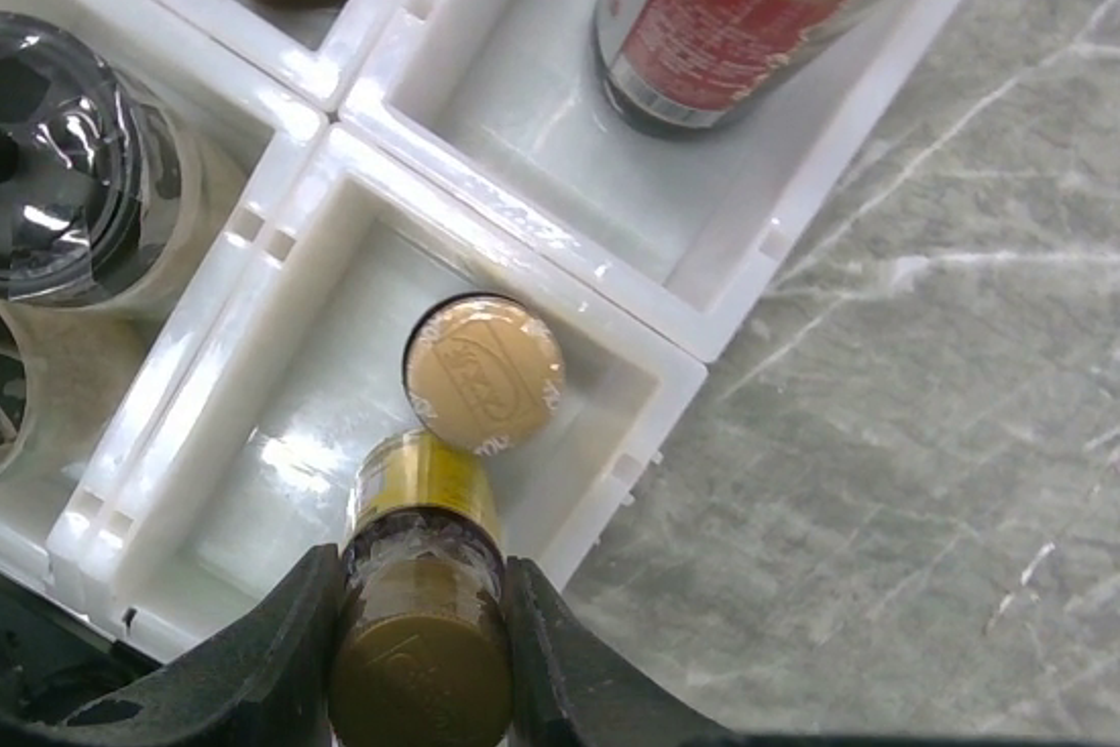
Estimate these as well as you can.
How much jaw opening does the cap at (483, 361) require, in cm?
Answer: About 2.8 centimetres.
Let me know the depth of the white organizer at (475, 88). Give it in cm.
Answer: About 27.6 centimetres.
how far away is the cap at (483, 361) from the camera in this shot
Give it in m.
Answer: About 0.139 metres.
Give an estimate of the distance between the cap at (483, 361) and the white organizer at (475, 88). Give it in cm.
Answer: About 17.9 centimetres.
